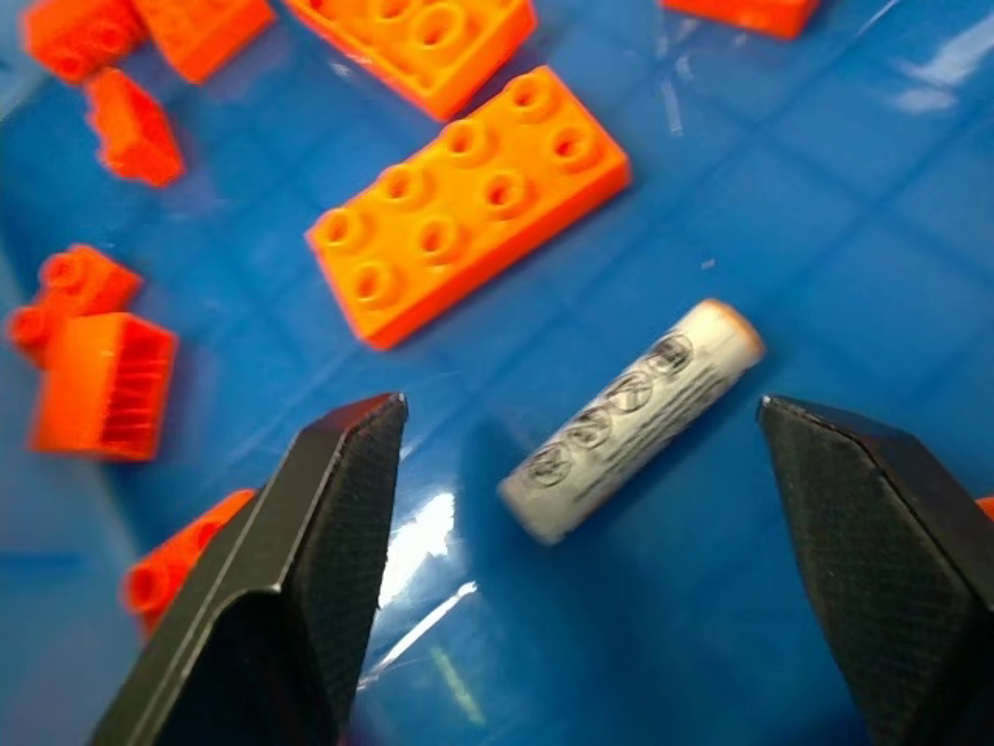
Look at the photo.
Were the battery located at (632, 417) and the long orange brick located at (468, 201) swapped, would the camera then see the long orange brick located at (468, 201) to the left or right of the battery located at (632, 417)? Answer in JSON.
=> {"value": "right"}
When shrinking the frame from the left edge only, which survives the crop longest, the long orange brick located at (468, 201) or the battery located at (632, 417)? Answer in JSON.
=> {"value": "the battery"}
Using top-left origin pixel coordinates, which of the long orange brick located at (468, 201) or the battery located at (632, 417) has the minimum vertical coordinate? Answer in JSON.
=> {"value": "the long orange brick"}
